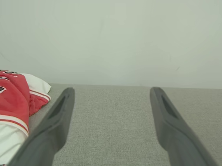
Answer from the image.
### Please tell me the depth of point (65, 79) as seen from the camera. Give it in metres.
0.65 metres

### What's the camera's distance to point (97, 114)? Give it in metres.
0.35 metres

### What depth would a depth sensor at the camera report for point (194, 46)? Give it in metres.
0.62 metres

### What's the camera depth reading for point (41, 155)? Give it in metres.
0.07 metres

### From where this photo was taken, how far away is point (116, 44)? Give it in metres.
0.61 metres

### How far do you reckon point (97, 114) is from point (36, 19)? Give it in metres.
0.40 metres

